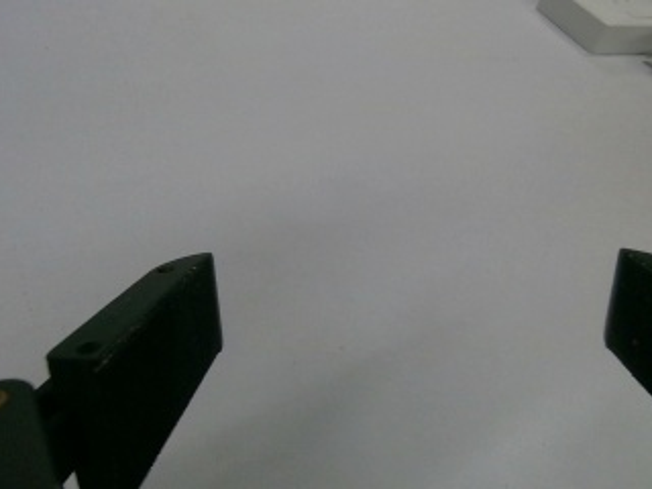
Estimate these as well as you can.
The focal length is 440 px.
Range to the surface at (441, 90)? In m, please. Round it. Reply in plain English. From where the picture was taken, the surface at (441, 90) is about 0.27 m away.
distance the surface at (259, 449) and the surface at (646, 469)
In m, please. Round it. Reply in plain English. From the surface at (259, 449) to the surface at (646, 469) it is 0.12 m.
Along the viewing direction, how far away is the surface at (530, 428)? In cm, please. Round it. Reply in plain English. In this image, the depth of the surface at (530, 428) is roughly 14 cm.
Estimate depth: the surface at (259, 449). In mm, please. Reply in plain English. Relative to the camera, the surface at (259, 449) sits at a depth of 133 mm.
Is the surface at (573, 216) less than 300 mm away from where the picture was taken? yes
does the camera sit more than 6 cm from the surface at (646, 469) yes
